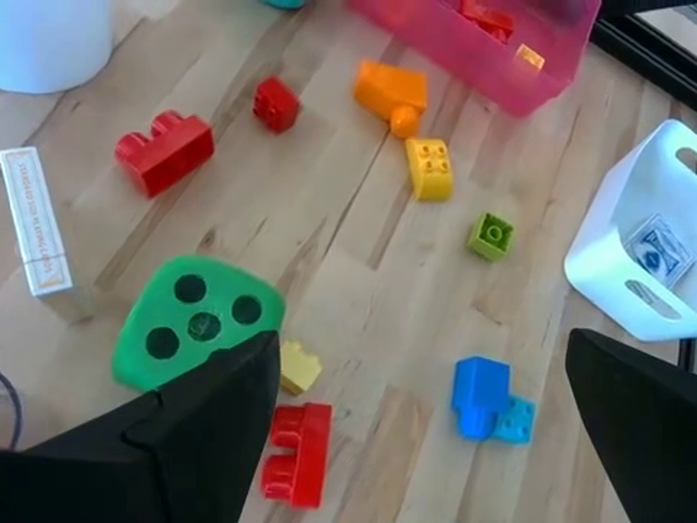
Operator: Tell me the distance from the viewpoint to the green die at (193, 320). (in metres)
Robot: About 0.265 m
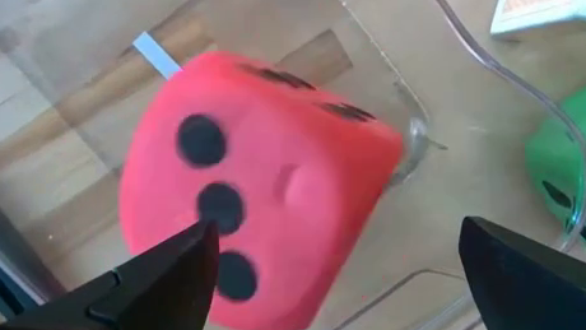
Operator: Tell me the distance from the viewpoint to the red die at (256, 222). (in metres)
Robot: About 0.134 m
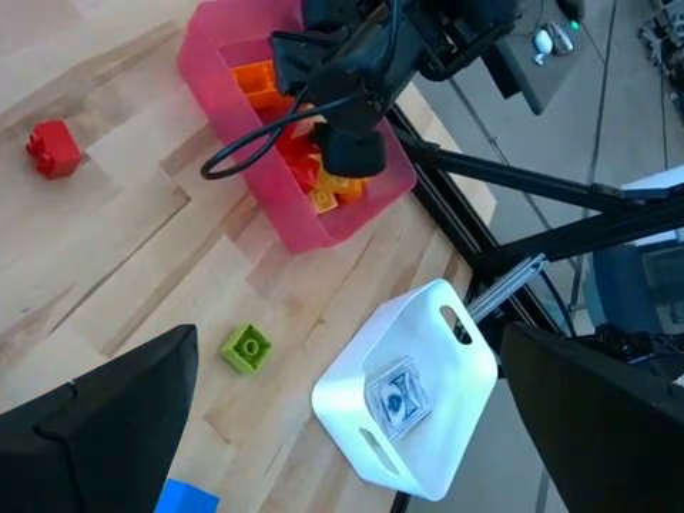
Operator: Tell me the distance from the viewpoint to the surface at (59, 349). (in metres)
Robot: About 0.312 m
